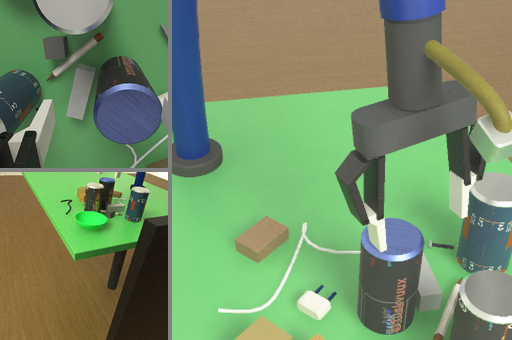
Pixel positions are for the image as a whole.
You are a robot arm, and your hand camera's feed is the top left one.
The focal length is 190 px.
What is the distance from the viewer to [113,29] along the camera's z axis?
268 mm

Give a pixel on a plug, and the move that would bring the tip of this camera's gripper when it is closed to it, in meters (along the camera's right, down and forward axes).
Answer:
(167, 35), offset (0.093, -0.086, 0.099)

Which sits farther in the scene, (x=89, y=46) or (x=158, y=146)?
(x=158, y=146)

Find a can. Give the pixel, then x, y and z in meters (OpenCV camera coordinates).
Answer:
(125, 102), at (0.038, 0.017, 0.172)

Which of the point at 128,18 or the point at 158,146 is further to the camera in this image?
the point at 158,146

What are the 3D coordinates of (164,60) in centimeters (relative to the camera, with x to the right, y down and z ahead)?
(11.8, -3.4, 27.5)

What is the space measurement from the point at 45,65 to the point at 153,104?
18.3cm

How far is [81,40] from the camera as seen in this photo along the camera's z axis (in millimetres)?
279

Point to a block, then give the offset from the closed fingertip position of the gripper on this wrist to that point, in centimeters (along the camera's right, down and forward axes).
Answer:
(80, 91), offset (-2.5, -1.0, 12.1)

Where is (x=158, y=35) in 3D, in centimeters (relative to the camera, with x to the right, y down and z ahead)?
(10.4, -6.8, 26.4)

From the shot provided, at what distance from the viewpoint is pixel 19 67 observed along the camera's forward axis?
0.998ft

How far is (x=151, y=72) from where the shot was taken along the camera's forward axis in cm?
28.3

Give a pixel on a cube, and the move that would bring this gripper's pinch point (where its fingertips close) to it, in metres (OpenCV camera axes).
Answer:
(56, 47), offset (-0.057, -0.070, 0.102)

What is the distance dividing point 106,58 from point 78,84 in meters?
0.058

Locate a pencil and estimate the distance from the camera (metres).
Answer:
(76,55), 0.277 metres

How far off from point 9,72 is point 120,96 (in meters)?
0.188

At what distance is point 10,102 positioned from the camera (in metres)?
0.224

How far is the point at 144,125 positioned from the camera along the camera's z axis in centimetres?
17.8

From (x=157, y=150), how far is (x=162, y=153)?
0.034ft

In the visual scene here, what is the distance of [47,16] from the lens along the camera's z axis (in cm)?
15.4

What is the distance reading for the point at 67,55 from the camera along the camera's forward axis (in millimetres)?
276
